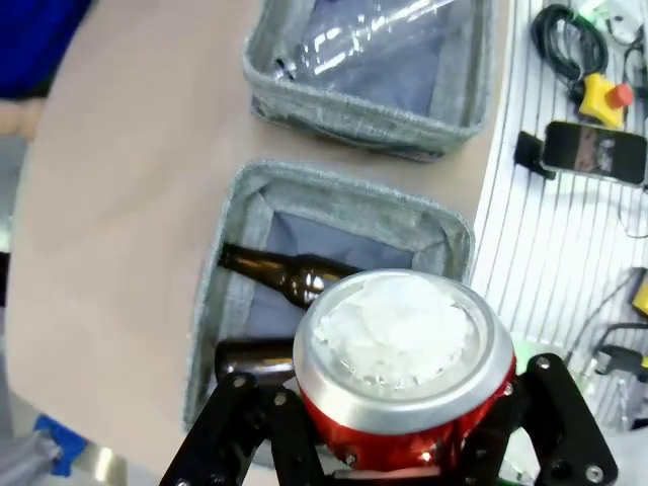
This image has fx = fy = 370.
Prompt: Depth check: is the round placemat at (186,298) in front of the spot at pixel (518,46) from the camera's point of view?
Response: There isn't a round placemat in this view.

